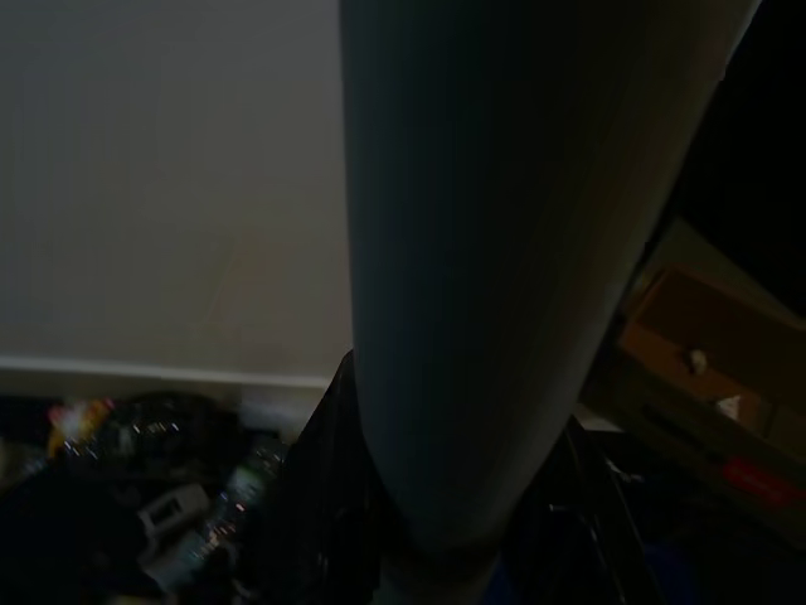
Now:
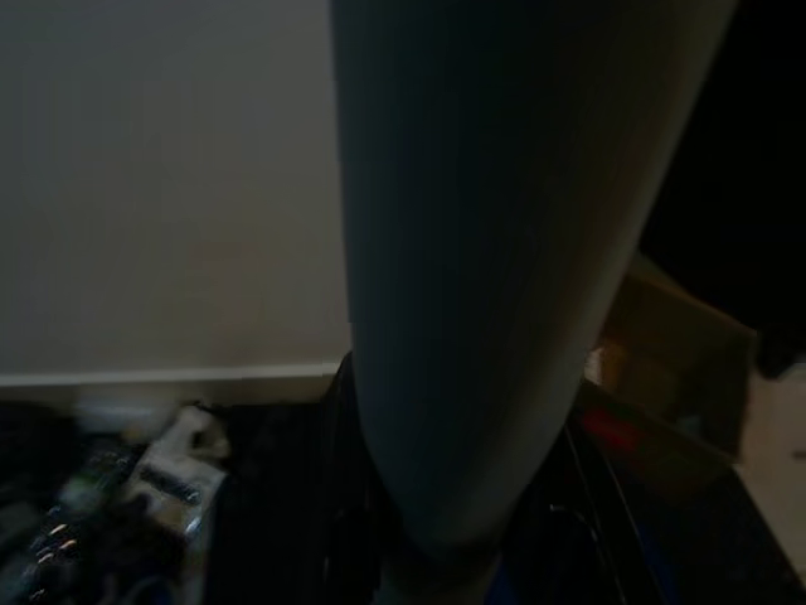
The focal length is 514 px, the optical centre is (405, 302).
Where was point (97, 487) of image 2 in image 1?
[259, 479]
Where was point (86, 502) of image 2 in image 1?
[250, 492]
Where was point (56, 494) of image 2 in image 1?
[225, 481]
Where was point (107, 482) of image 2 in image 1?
[266, 475]
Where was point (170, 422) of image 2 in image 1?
hidden
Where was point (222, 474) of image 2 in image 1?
hidden
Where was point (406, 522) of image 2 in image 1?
on the gripper
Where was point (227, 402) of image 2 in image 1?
hidden
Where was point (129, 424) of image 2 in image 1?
[285, 424]
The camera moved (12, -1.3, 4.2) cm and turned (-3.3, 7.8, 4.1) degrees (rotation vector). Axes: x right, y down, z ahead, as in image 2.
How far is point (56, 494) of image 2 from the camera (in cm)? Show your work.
In image 1: (225, 481)
Lens distortion: small
Corrected for the turn = (225, 481) rotated by (3.3, -7.8, -4.1) degrees = (160, 473)
Parallax in x = 160 - 56 = 104 px
Pixels from centre = 160 - 405 = -245 px
Depth = (focal length * move right - pixels from centre * move ahead) / parallax = (514 * 12 - (-245) * 4.2) / 104 = (6168 - (-1029)) / 104 = 7197 / 104 = 69.2 cm
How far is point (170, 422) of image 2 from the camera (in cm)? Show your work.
In image 1: hidden, so can't triangulate
Estimated depth ~ 77.2 cm
